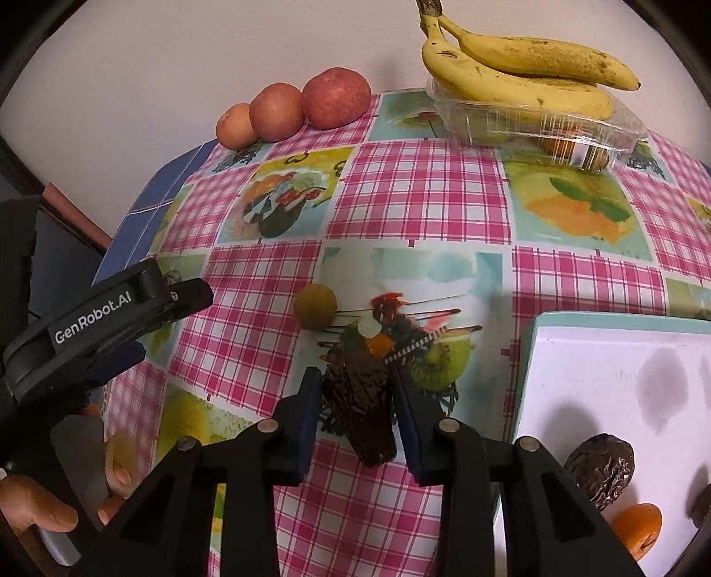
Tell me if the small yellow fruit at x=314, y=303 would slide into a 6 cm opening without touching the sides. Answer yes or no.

yes

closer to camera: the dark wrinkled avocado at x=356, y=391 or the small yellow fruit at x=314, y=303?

Checking the dark wrinkled avocado at x=356, y=391 against the small yellow fruit at x=314, y=303, the one with less depth is the dark wrinkled avocado.

